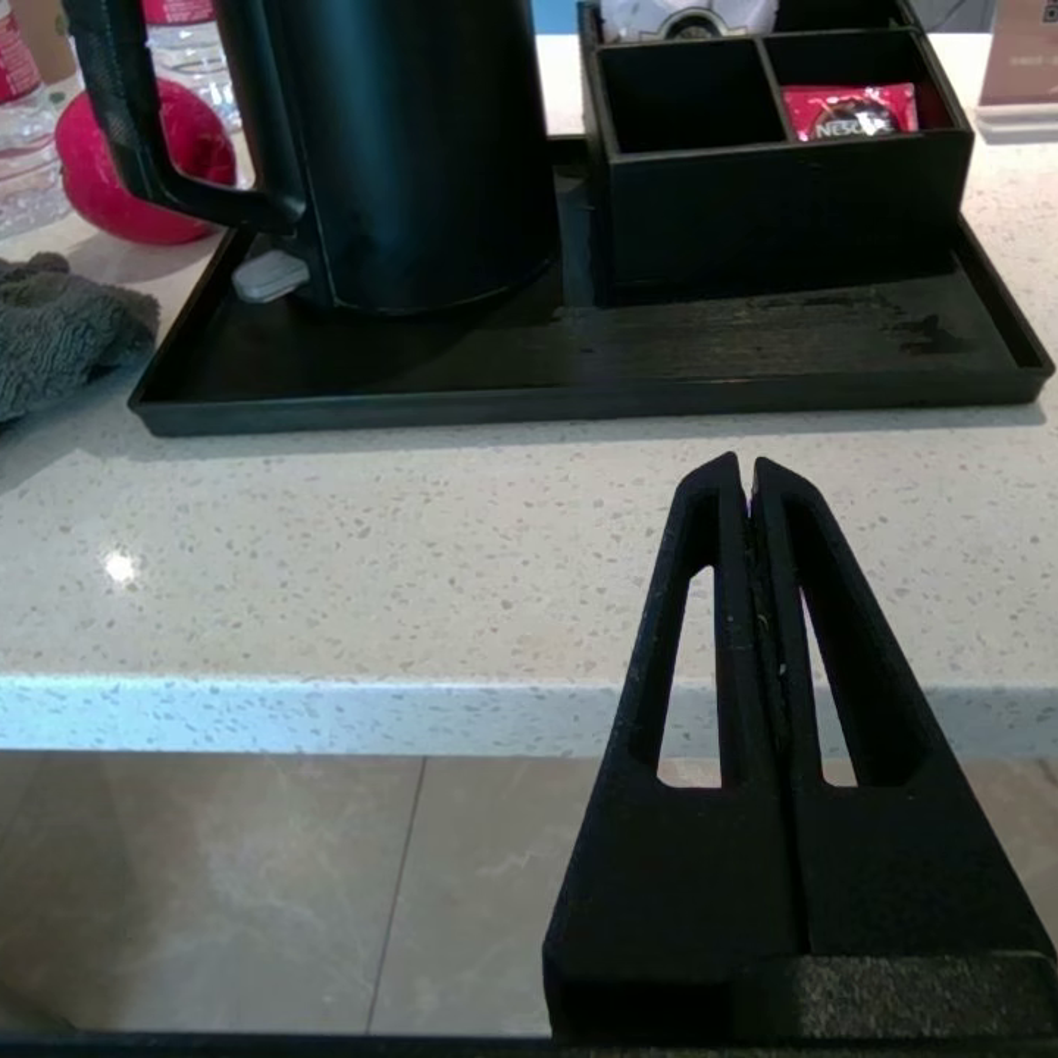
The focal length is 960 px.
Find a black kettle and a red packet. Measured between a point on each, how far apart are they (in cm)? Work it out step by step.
Black kettle: pixel (385, 85), depth ≈ 35.9 cm
Red packet: pixel (835, 112), depth ≈ 47.4 cm
Gap in the image plane ≈ 19.2 cm
Depth gap = 47.4 - 35.9 = 11.5 cm
Straight-line distance = √(gap in the image plane² + depth gap²) = √(19.2² + 11.5²) = 22.4 cm
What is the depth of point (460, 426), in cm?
37.4
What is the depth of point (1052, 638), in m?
0.299
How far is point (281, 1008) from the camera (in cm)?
106.1
